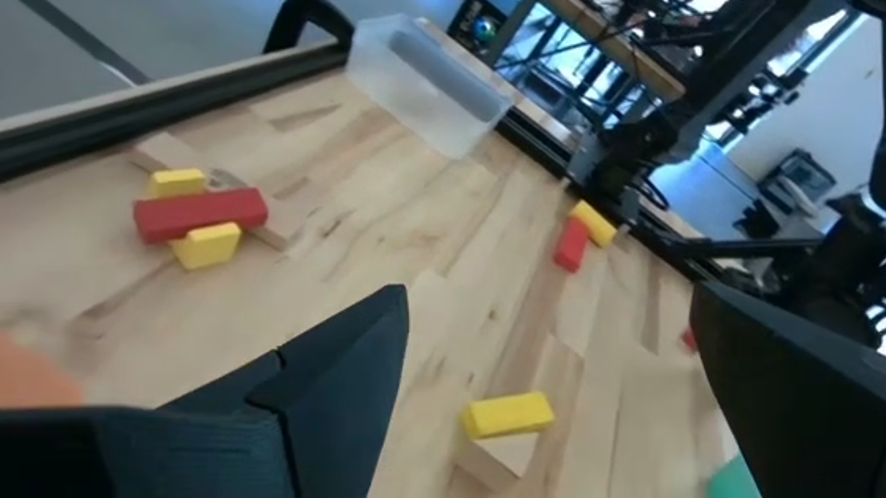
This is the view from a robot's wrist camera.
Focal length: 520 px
Operator: If I poke the red block at <175, 214> on its right side, will it slide toward the centre of the photo?
Robot: no
Operator: From the camera's view, is it untrue that the wood block at <495, 459> is not to the right of the red block at <175, 214>?
Robot: yes
